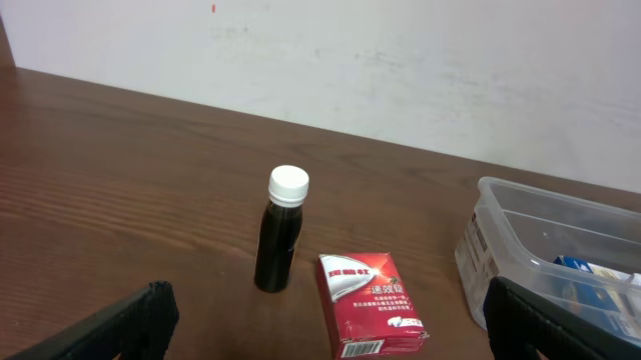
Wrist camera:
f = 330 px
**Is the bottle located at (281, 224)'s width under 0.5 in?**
No.

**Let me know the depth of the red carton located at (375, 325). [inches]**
9.6 in.

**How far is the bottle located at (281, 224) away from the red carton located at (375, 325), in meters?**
0.104 m.

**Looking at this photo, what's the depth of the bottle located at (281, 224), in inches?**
9.8 in.

